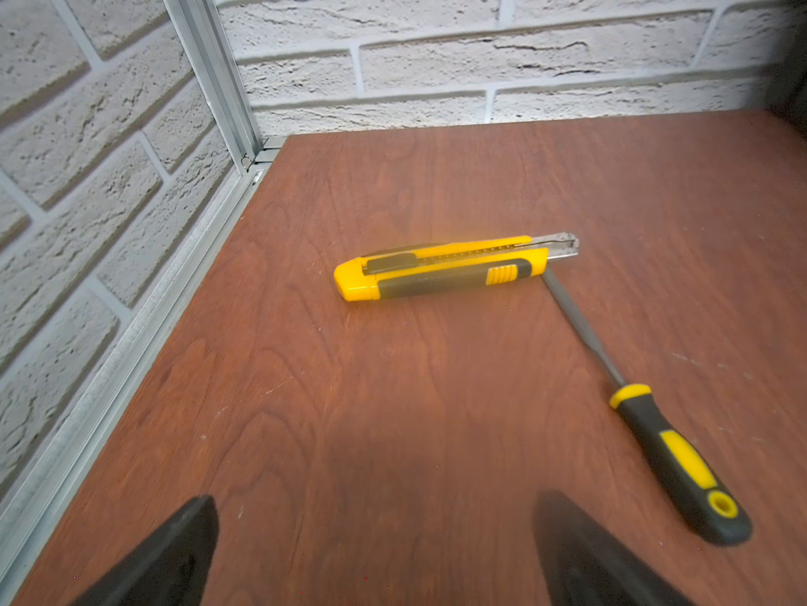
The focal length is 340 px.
can u tell if the screwdriver at [661, 440] is left or right of gripper
Use a full sentence. -> From the hand's current position, the screwdriver at [661, 440] is to the right.
Is my end effector aligned on the yellow-black utility knife at [447, 267] inside 3 cm? Yes or no? -> No
What's the distance from my viewpoint to the screwdriver at [661, 440]? Use a full sentence. -> Judging by eye, the screwdriver at [661, 440] is 14.4 cm from the camera.
How far ahead along the tool axis is the yellow-black utility knife at [447, 267] from the TCP? Use a full sentence. -> The approach-axis offset between the TCP and the yellow-black utility knife at [447, 267] is 14.6 cm.
